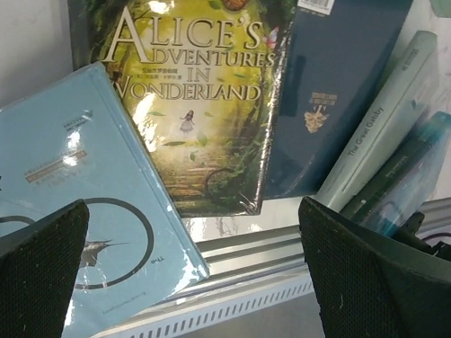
<question>Rotate this picture by 180°. Which side is the navy book at x=354, y=5 on relative to the pale mint book at x=62, y=146, left or right?</question>
<answer>Left</answer>
<question>A tray lid slides in from the camera's right side. Which is hidden last: the pale mint book at x=62, y=146 or the navy book at x=354, y=5?</question>
<answer>The pale mint book</answer>
